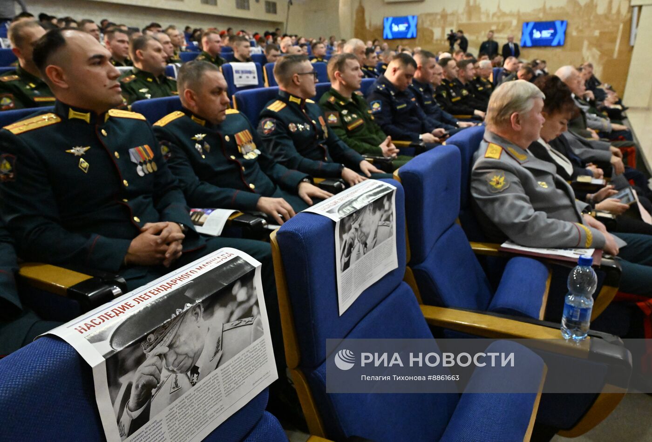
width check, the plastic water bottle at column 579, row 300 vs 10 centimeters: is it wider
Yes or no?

no

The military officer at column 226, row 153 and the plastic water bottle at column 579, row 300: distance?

134.9 centimeters

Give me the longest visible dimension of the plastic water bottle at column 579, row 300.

20.6 centimeters

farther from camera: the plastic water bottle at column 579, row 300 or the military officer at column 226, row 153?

the military officer

